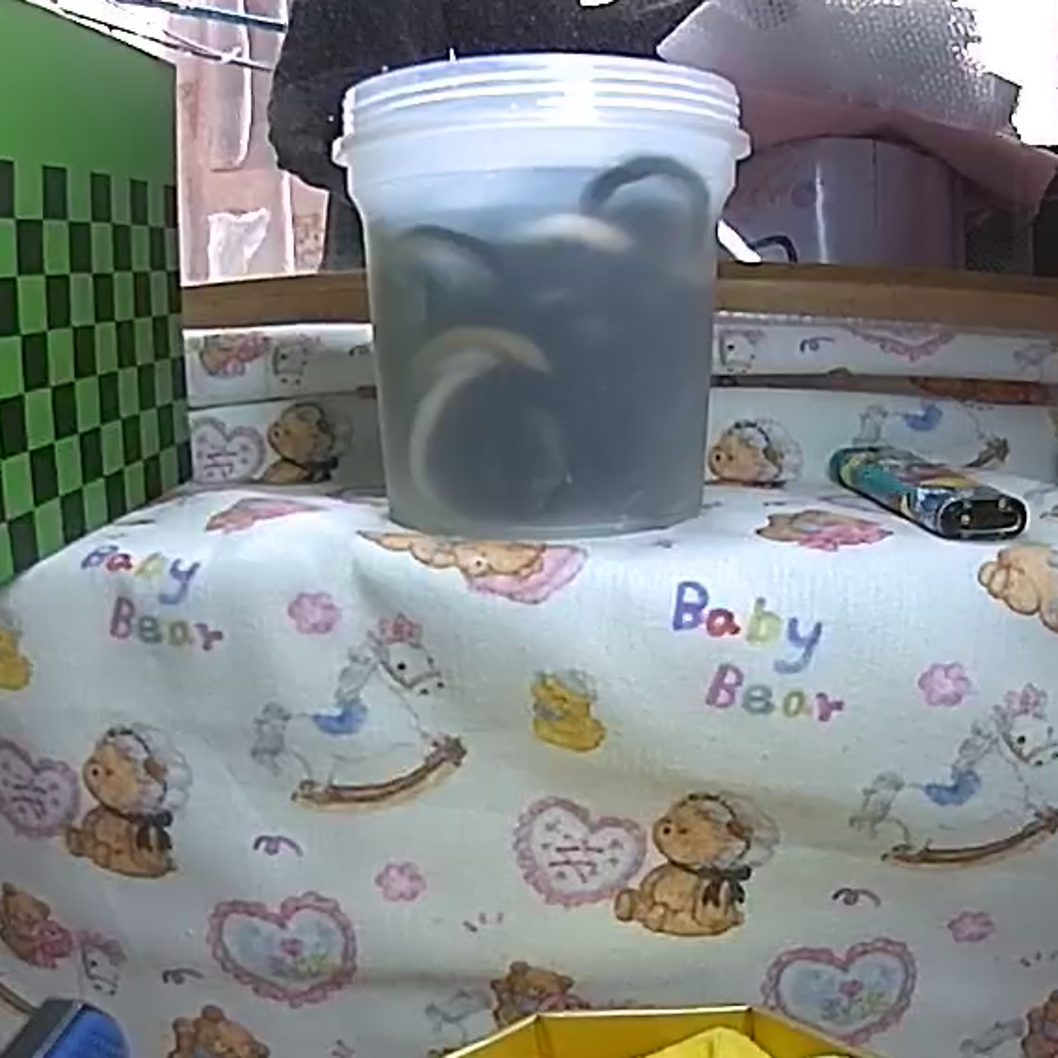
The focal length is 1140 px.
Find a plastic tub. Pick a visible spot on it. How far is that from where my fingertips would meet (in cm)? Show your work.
Where the fingertips would meet: at (626, 993), depth: about 12.9 cm
Plastic tub: at (534, 201), depth: about 22.0 cm
Ahead = object depth - fingertip depth = 22.0 - 12.9 = 9.1 cm
Right of the fingertips: about -1.8 cm
Down from the fingertips: about -13.5 cm
Total distance = sqrt(ahead^2 + right^2 + down^2) = sqrt(9.1^2 + (-1.8)^2 + (-13.5)^2) = 16.4 cm
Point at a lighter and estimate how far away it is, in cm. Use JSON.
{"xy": [949, 504], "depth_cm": 24.2}
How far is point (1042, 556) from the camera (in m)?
0.23
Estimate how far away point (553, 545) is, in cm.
23.6
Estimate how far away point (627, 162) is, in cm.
21.8
